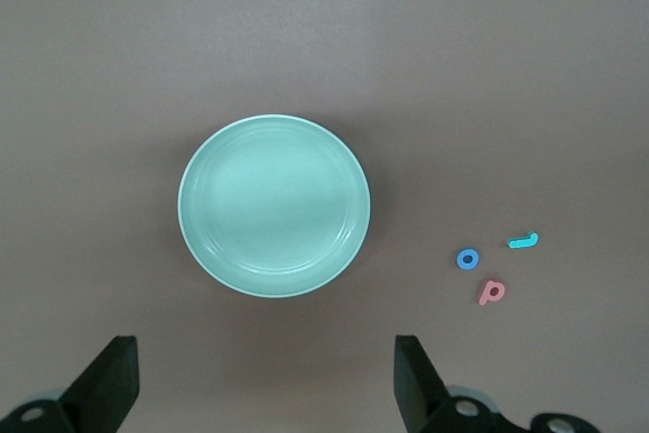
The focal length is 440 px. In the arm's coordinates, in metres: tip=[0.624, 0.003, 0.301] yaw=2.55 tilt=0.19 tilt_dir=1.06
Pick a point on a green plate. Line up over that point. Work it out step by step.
Green plate: at (275, 204)
Spot straight below the gripper: (280, 161)
Offset right in the image ≈ -0.007 m
Offset up in the image ≈ -0.048 m
Image right, in the arm's axes = (cos(yaw), sin(yaw)) = (cos(2.55), sin(2.55)) = (-0.830, 0.558)
Image up, in the arm's axes = (-sin(yaw), cos(yaw)) = (-0.558, -0.830)
Move = offset right · image right + offset up · image up = -0.007 · (-0.830, 0.558) + (-0.048) · (-0.558, -0.830) = (0.033, 0.036) m
Target = tip + move = (0.624, 0.003) + (0.033, 0.036) = (0.657, 0.039) m
Length of the move = √(0.033² + 0.036²) = 0.049 m
Lined up before moving (within 0.02 m)? 0.049 ≥ 0.02, so no
